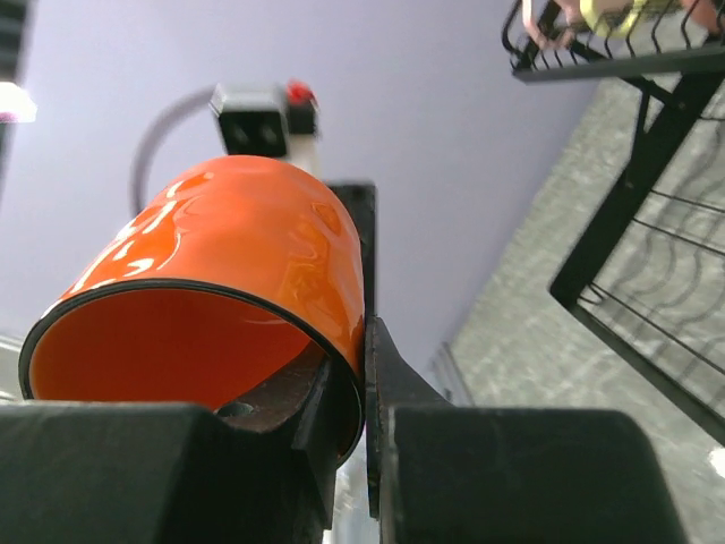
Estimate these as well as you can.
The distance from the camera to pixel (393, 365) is 10 cm.
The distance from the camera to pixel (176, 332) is 15 cm.
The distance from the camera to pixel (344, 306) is 12 cm.
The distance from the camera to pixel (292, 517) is 6 cm.
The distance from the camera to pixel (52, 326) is 11 cm.
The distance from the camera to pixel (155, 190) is 76 cm.
